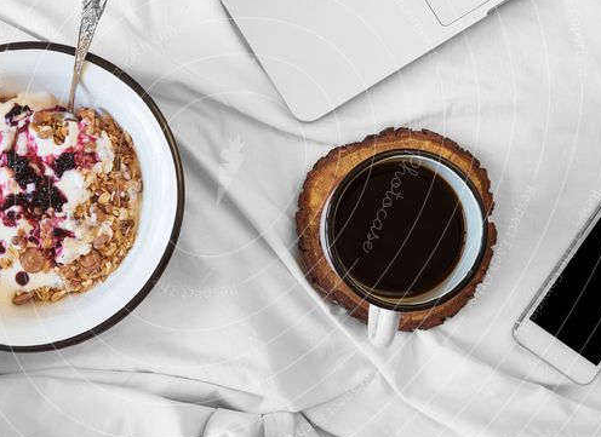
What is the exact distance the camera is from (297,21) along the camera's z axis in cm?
51

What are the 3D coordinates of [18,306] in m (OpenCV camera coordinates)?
(-0.17, 0.05, 0.46)

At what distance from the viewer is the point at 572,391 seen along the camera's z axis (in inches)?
21.6

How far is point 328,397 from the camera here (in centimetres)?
53

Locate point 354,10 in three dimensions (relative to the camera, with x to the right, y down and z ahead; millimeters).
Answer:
(36, -139, 514)

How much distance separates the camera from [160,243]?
461 mm

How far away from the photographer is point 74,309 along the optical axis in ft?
1.50

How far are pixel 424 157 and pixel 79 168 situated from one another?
21 cm

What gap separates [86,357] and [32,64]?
0.65 ft

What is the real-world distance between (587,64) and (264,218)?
0.25 meters

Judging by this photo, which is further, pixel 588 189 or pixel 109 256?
pixel 588 189

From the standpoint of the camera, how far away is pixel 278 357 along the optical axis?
1.71 feet

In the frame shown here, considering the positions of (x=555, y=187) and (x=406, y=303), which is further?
(x=555, y=187)

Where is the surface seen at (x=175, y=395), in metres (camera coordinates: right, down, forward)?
(-0.09, 0.12, 0.52)

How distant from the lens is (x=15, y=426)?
494 mm

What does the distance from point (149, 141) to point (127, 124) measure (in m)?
0.02

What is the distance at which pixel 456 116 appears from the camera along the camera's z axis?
55cm

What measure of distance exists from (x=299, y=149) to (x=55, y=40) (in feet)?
0.61

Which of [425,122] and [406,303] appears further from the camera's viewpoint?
[425,122]

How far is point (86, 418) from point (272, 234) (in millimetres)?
175

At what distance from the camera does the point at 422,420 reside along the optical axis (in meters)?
0.54
